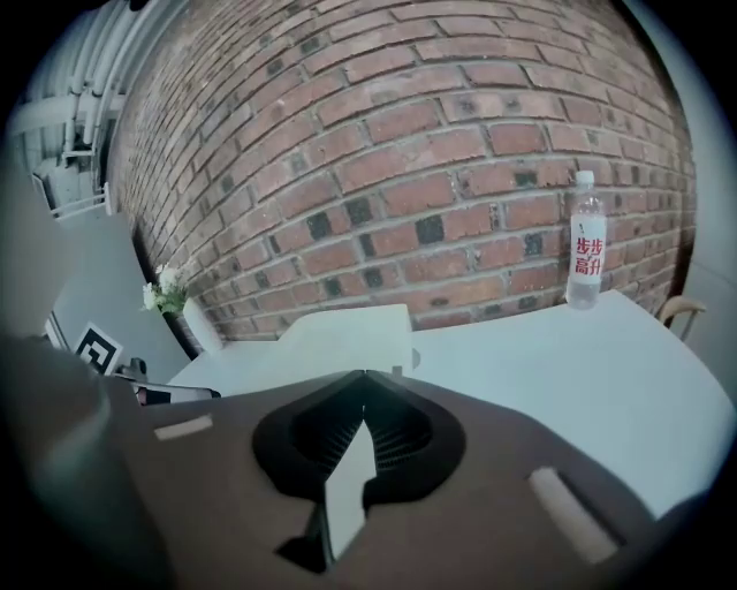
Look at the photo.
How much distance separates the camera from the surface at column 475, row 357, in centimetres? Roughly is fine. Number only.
22
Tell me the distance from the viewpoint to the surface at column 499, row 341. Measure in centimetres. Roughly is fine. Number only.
23
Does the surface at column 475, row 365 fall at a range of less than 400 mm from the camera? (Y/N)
Y
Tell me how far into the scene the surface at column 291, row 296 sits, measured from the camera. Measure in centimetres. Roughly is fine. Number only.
37
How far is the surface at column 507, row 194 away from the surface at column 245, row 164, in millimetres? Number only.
478
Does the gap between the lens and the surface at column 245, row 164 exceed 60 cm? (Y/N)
N
